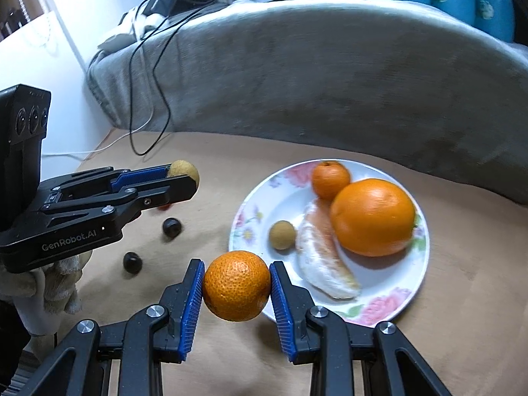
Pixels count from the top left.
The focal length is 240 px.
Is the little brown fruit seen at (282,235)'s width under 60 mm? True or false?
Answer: true
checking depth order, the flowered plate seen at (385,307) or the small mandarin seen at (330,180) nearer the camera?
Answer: the flowered plate
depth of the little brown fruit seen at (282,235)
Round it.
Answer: 20 cm
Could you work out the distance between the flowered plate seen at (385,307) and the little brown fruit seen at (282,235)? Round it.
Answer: 11 cm
